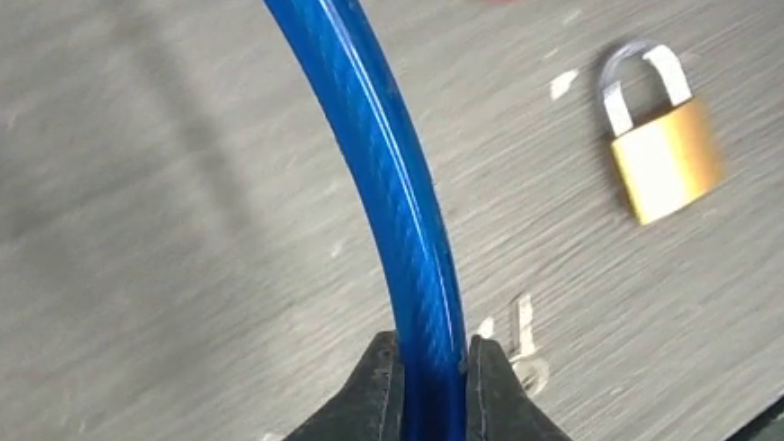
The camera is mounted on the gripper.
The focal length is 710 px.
Physically, the brass padlock is about 2.9 inches in length.
The distance between the camera and the brass padlock comes out to 11.6 inches.
